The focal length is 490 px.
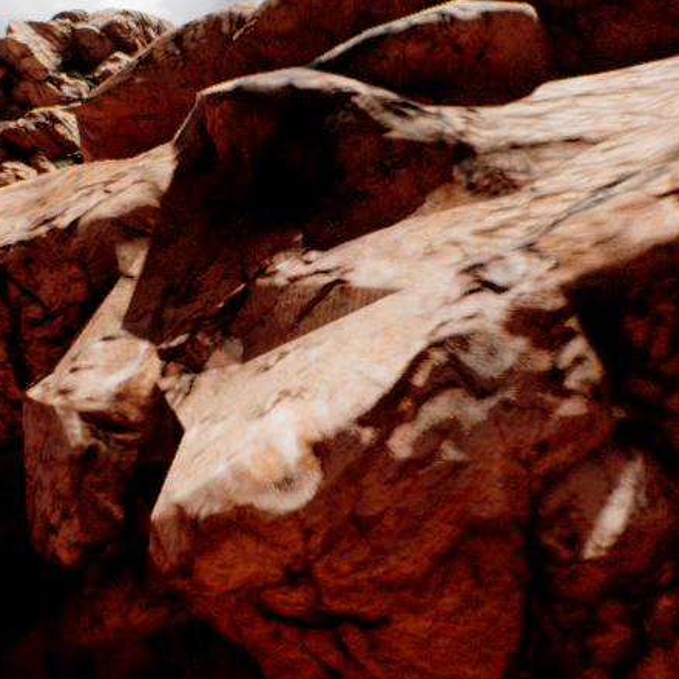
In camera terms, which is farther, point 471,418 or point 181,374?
point 181,374

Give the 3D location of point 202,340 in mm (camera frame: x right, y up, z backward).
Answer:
(-3159, 3, -11196)

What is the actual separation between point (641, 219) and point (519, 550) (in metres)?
4.95

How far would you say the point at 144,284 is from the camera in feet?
42.1

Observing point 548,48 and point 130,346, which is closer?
point 130,346

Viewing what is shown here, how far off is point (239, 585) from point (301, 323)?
520 centimetres

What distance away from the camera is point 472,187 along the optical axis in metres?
11.0

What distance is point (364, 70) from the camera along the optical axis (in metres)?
14.6

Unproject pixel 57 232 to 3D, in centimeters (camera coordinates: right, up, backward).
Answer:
(-842, 321, -1406)

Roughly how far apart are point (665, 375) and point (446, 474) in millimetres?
3023

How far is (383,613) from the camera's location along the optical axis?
6.79 metres

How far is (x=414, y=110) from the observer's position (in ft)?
42.2

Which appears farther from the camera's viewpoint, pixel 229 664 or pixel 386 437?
pixel 229 664

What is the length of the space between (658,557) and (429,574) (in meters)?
2.57

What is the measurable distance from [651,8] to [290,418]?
1793 centimetres

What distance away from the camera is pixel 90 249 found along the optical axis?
13288 mm

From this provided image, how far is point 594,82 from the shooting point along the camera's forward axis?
1391 centimetres

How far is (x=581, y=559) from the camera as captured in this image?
19.5ft

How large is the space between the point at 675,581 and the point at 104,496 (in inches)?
365

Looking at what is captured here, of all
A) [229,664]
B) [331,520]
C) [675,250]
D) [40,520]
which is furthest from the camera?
[40,520]

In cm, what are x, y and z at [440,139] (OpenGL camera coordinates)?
(244, 489, -1191)

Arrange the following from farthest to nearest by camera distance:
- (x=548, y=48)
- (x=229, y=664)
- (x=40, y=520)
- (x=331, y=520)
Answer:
(x=548, y=48) > (x=40, y=520) > (x=229, y=664) > (x=331, y=520)

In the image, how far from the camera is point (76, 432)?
9.99 m
